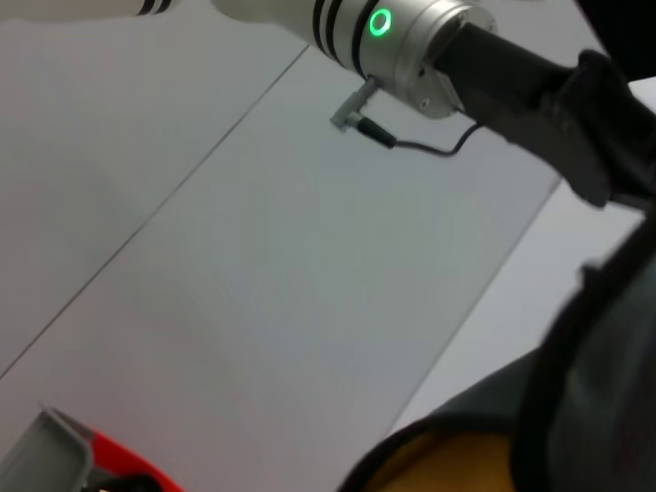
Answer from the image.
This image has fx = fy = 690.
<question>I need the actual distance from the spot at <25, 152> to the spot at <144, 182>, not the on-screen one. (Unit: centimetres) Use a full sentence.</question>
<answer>The actual distance between the spot at <25, 152> and the spot at <144, 182> is close to 10.5 cm.</answer>
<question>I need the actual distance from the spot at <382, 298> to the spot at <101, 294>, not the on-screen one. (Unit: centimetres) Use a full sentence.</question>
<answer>The actual distance between the spot at <382, 298> and the spot at <101, 294> is close to 31.2 cm.</answer>
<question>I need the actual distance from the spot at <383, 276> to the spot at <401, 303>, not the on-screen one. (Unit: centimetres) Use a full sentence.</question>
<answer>The actual distance between the spot at <383, 276> and the spot at <401, 303> is close to 4.2 cm.</answer>
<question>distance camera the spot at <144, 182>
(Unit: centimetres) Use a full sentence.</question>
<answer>The depth of the spot at <144, 182> is 66.1 cm.</answer>
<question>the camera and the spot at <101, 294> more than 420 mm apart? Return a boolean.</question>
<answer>True</answer>
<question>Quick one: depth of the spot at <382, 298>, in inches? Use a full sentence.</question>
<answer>In camera coordinates, the spot at <382, 298> has a depth of 31.4 in.</answer>
